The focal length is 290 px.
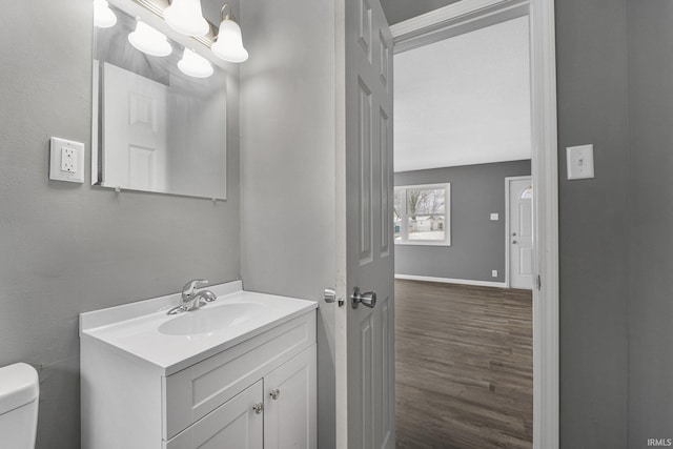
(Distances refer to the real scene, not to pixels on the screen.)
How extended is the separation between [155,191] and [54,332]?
1.99 ft

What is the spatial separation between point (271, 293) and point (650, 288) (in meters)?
1.54

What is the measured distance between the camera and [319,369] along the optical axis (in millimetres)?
1425

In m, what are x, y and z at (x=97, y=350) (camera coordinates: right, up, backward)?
(-0.80, -0.42, -0.97)

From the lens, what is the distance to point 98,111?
109 cm

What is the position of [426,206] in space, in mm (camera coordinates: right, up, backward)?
(1952, 388, -6258)

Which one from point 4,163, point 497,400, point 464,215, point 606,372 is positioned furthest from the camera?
point 464,215

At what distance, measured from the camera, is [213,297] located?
1290 millimetres

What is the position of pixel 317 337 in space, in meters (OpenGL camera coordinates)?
(-0.10, -0.56, -1.43)

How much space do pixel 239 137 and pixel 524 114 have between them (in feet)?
10.2

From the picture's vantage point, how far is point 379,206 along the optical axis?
3.84 ft

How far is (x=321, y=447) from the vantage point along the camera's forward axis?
1.43m

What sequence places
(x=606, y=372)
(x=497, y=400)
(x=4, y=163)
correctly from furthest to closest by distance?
(x=497, y=400)
(x=606, y=372)
(x=4, y=163)

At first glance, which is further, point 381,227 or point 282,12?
point 282,12

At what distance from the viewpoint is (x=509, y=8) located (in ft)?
3.93

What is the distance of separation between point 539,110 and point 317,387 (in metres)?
1.56

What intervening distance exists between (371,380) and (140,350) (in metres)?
0.77

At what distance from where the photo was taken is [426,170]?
6.20 m

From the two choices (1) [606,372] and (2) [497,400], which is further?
(2) [497,400]

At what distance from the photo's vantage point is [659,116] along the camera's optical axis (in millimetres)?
948

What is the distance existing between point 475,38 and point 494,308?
3.47m

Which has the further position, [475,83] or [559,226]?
[475,83]

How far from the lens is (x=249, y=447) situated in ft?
3.34
